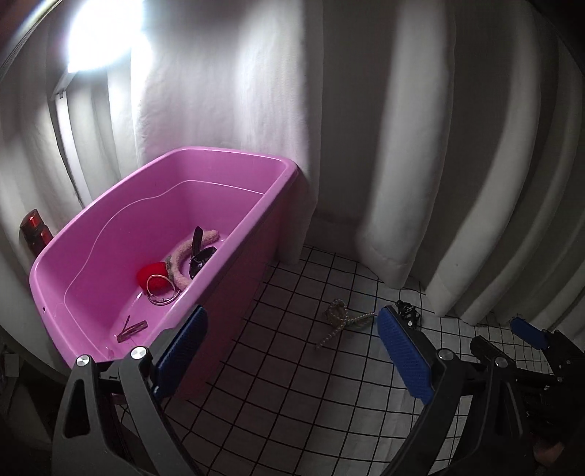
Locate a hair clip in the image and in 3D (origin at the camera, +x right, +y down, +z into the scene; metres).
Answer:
(132,328), at (-0.263, 0.137, 0.280)

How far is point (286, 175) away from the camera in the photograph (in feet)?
0.90

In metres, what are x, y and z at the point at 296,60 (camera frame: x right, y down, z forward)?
(0.004, -0.214, 0.196)

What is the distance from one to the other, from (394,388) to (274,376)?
0.17 meters

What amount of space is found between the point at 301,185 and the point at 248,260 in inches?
5.45

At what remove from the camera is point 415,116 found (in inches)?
7.81

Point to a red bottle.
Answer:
[35, 231]

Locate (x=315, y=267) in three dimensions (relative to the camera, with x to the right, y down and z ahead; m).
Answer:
(0.043, 0.042, 0.416)

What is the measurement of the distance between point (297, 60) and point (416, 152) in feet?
0.58

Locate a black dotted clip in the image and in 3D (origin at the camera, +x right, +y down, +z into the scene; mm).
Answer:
(406, 309), at (187, 107, 324)

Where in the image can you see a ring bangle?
(161, 293)

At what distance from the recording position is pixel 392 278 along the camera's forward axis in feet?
1.21

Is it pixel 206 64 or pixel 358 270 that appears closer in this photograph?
pixel 206 64

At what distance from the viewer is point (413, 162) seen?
0.760 feet

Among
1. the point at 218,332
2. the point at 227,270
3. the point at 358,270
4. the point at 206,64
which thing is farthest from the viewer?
the point at 358,270

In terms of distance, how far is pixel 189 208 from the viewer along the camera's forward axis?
41.8cm

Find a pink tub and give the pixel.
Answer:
[278, 172]

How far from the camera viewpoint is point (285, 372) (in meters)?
0.27

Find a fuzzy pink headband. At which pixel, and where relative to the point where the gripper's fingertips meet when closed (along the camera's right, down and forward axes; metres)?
[183, 256], offset (-0.207, -0.012, 0.260)

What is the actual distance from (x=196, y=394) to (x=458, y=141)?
1.603 feet

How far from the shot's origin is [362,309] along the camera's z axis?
0.35 metres

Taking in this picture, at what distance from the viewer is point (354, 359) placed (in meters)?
0.29

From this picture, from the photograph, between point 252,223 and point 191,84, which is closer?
point 252,223
